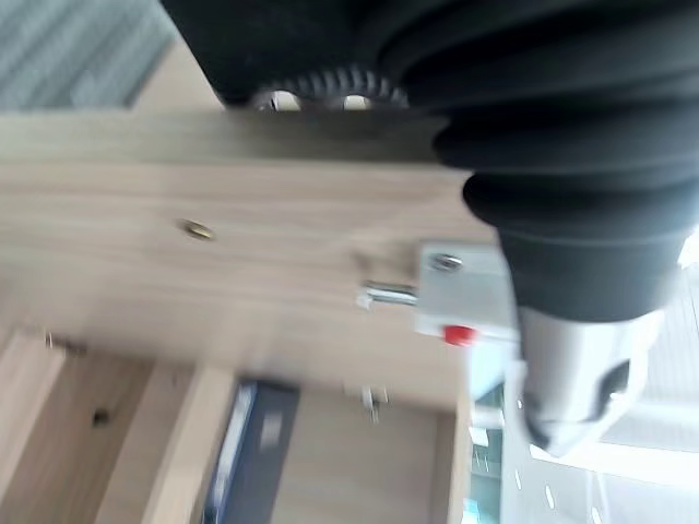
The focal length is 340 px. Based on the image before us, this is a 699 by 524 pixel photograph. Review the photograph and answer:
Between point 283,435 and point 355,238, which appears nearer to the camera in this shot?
point 355,238

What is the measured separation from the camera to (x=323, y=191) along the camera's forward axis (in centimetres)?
10.7

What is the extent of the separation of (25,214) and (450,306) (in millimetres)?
206

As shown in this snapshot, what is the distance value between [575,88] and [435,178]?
0.046m

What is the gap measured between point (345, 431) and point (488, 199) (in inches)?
23.19

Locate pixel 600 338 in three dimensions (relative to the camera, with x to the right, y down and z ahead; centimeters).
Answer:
(5.0, 1.2, 7.0)

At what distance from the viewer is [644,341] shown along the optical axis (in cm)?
7.4

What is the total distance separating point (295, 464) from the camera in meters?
0.582

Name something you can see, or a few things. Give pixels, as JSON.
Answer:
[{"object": "folder", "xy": [246, 460]}]

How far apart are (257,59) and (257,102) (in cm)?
2.8

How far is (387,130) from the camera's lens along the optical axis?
0.096 metres

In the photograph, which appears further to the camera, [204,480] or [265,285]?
[204,480]

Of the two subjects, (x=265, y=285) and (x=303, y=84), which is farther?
(x=265, y=285)

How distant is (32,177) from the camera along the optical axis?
135 millimetres

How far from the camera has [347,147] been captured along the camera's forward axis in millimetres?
95

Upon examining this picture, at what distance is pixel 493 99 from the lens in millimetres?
50

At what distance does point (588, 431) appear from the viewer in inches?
3.32

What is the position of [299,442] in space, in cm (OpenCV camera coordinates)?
(-10.0, 28.0, 59.3)
